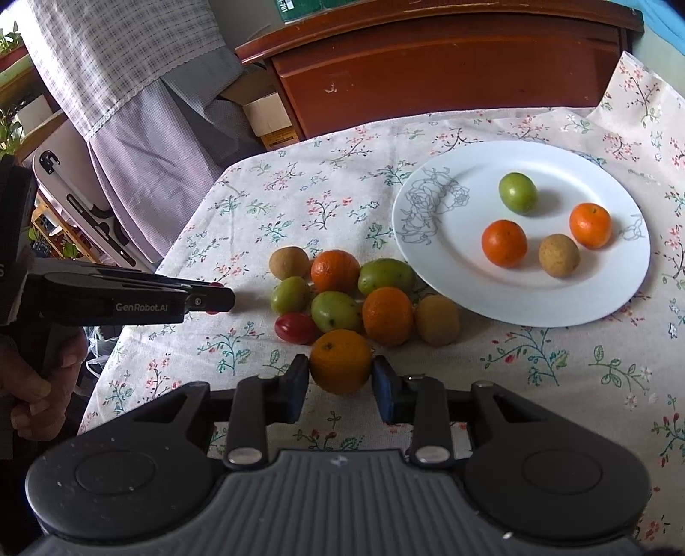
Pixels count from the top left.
pixel column 416, row 464 distance to camera:
5.5cm
pixel column 588, row 219 observed depth:
15.7cm
lens-to-pixel column 446, row 174 distance:
25.3cm
pixel column 446, row 174 to pixel column 416, row 464 dist:
25.1cm
